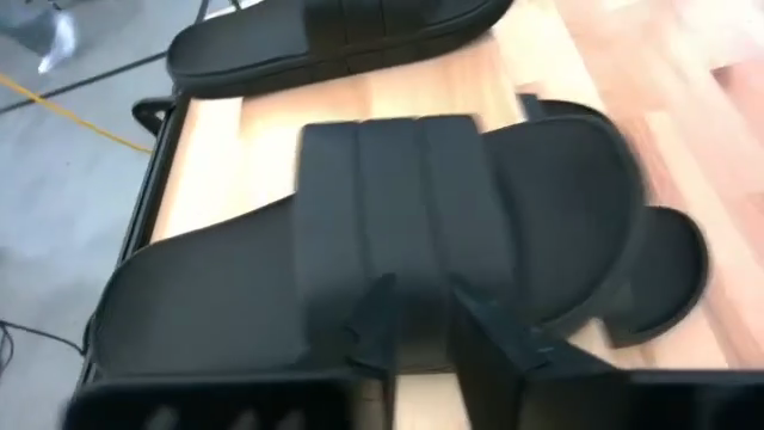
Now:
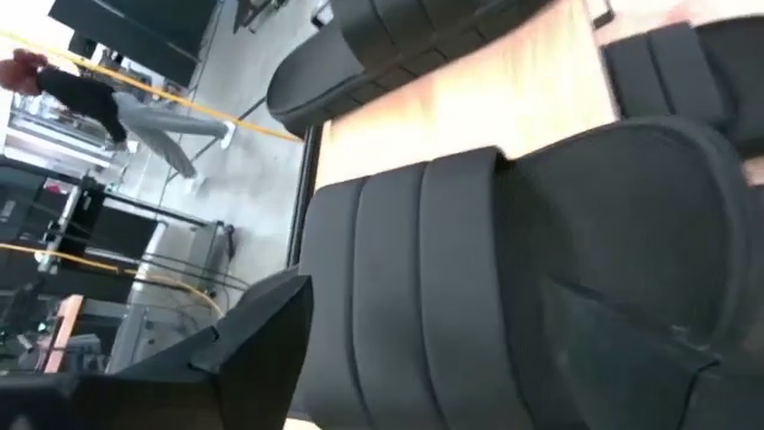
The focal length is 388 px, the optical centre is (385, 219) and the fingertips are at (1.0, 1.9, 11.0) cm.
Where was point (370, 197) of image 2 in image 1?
[370, 140]
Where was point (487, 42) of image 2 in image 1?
[422, 60]
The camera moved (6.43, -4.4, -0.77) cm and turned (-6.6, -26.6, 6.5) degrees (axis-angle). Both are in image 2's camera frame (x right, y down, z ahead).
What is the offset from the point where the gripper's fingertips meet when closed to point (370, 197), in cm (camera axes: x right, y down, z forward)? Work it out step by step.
Match in image 1: (370, 140)
Lens distortion: small
Without the rotation = (370, 140) rotated by (6.6, 26.6, -6.5) degrees = (550, 73)
Disparity in x = 550 - 370 = 180 px
Pixels from centre = 550 - 385 = 165 px
Depth = (focal length * move right - pixels from centre * move ahead) / disparity = (388 * 6.43 - 165 * (-0.77)) / 180 = (2494.84 - (-127.05)) / 180 = 2621.89 / 180 = 14.6 cm
Right of the camera = (x - centre x) * depth / focal length = (370 - 385) * 14.6 / 388 = -0.6 cm
Down from the camera = (y - centre y) * depth / focal length = (197 - 219) * 14.6 / 388 = -0.8 cm
From the fingertips = (right, down, depth) - fingertips = (-0.6, -0.8, 14.6) - (1.0, 1.9, 11.0) = (-1.6, -2.7, 3.6) cm
Is that point where the fingertips would close? no
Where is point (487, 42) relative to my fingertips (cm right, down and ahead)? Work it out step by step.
Match in image 1: (422, 60)
Lens distortion: small
Without the rotation = (422, 60) rotated by (6.6, 26.6, -6.5) degrees = (610, -44)
Disparity in x = 610 - 487 = 123 px
Pixels from centre = 610 - 385 = 225 px
Depth = (focal length * move right - pixels from centre * move ahead) / disparity = (388 * 6.43 - 225 * (-0.77)) / 123 = (2494.84 - (-173.25)) / 123 = 2668.09 / 123 = 21.7 cm
Right of the camera = (x - centre x) * depth / focal length = (487 - 385) * 21.7 / 388 = 5.7 cm
Down from the camera = (y - centre y) * depth / focal length = (42 - 219) * 21.7 / 388 = -9.9 cm
From the fingertips = (right, down, depth) - fingertips = (5.7, -9.9, 21.7) - (1.0, 1.9, 11.0) = (4.7, -11.8, 10.7) cm
Is that point where the fingertips would close? no
